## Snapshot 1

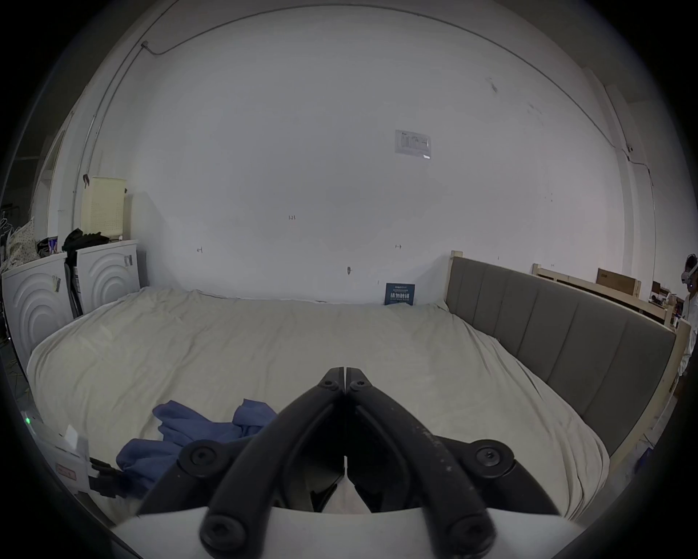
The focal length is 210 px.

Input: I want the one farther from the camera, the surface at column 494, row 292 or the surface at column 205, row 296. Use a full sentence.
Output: From the camera's viewpoint, the farther of the surface at column 494, row 292 and the surface at column 205, row 296 is the surface at column 205, row 296.
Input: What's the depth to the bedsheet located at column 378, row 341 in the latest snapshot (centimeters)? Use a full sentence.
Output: From where the picture was taken, the bedsheet located at column 378, row 341 in the latest snapshot is about 70.9 cm away.
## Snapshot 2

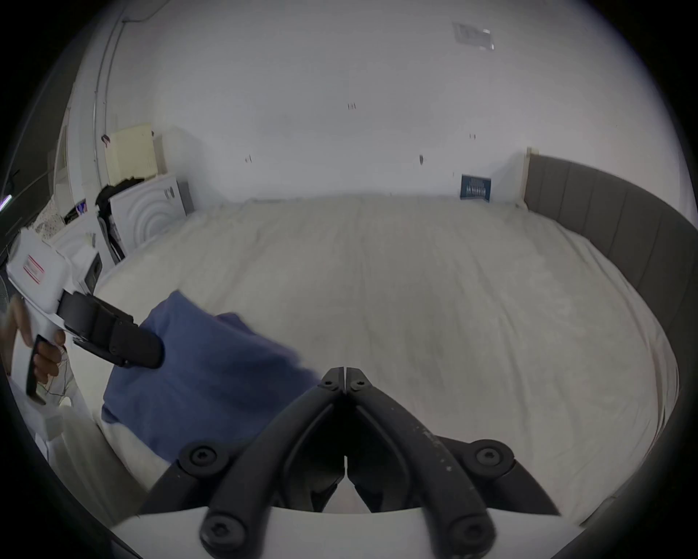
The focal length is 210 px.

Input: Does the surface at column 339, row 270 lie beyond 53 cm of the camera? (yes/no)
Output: no
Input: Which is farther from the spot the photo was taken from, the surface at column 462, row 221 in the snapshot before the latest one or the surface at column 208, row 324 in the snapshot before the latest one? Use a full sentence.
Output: Of the surface at column 462, row 221 in the snapshot before the latest one and the surface at column 208, row 324 in the snapshot before the latest one, the one with the larger depth is the surface at column 462, row 221 in the snapshot before the latest one.
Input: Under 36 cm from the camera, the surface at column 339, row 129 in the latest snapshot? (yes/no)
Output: no
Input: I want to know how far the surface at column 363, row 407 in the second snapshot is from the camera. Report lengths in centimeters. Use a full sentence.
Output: The surface at column 363, row 407 in the second snapshot is at a depth of 7.2 cm.
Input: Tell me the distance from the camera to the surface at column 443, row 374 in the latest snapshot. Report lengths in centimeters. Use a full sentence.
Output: From the lens, the surface at column 443, row 374 in the latest snapshot is about 20.5 cm away.
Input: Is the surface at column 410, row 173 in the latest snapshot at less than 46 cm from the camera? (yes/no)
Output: no
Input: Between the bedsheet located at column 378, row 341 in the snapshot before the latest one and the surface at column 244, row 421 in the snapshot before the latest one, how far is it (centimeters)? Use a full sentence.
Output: The 3D distance between the surface at column 244, row 421 in the snapshot before the latest one and the bedsheet located at column 378, row 341 in the snapshot before the latest one comes to 50.9 cm.
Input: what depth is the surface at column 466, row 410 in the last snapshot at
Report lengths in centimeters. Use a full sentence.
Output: Measured from the camera, the surface at column 466, row 410 in the last snapshot is 16.5 cm away.
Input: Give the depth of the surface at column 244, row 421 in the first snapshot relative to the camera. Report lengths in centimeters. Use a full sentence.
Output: The scene depth at the surface at column 244, row 421 in the first snapshot is 31.1 cm.
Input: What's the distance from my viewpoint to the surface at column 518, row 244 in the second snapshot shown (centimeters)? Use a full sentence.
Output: The surface at column 518, row 244 in the second snapshot shown has a depth from the camera of 42.0 cm.
